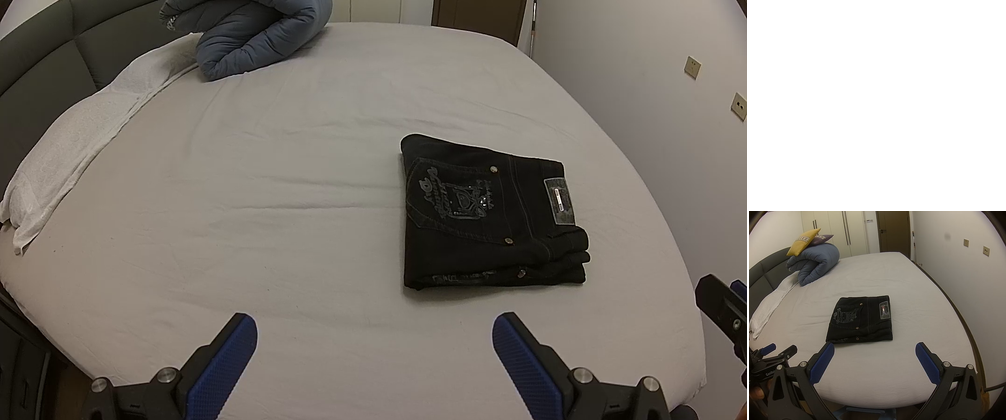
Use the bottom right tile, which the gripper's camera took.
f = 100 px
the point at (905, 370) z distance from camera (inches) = 10.4
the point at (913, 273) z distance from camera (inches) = 27.5
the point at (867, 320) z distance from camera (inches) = 15.3
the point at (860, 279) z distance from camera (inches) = 27.3
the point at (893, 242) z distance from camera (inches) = 86.1
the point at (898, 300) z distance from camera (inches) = 19.1
